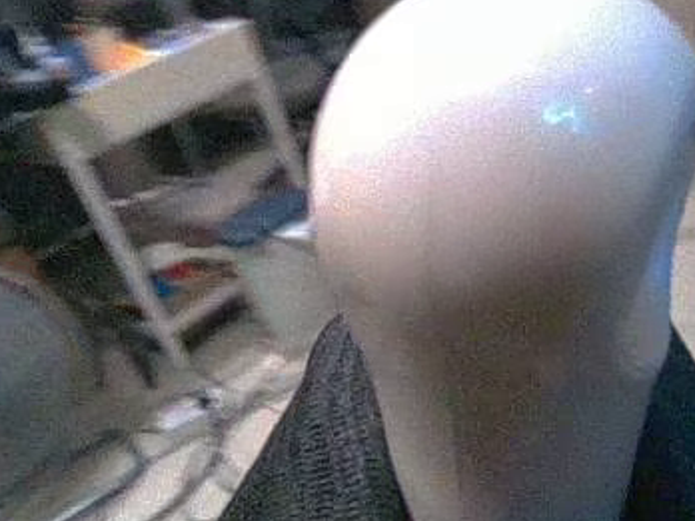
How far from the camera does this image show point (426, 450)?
0.188 ft

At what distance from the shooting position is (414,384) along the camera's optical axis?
5.5 centimetres

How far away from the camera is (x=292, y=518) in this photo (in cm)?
6.1

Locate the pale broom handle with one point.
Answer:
(514, 298)

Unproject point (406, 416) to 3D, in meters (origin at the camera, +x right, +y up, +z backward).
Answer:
(0.004, -0.011, -0.057)

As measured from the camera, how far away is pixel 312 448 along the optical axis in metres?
0.06

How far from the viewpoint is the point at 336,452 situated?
0.207 ft

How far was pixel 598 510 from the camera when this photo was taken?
2.31 inches

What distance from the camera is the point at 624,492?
6.0 cm

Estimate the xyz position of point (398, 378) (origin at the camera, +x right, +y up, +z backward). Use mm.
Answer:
(4, -8, -56)

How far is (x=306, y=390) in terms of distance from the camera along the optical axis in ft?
0.24
